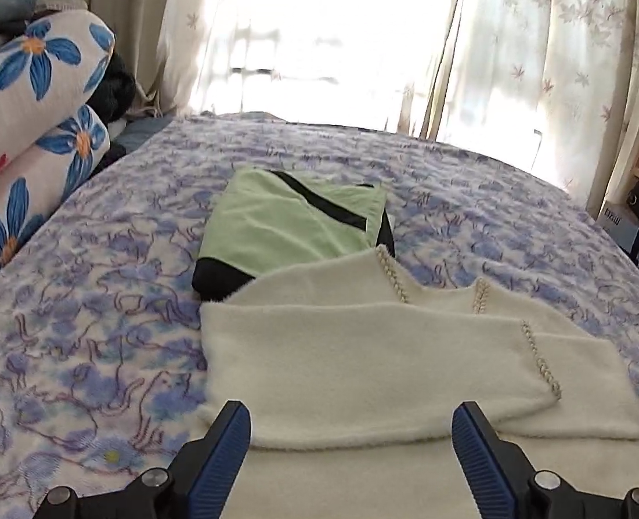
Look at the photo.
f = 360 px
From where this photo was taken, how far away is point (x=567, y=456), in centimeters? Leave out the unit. 27.1
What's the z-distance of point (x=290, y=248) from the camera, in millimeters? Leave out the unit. 501
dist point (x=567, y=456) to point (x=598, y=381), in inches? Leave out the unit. 6.2
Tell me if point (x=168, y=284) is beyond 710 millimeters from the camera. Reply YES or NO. NO
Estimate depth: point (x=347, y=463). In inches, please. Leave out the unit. 10.4
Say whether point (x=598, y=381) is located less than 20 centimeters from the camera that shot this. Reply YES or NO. NO
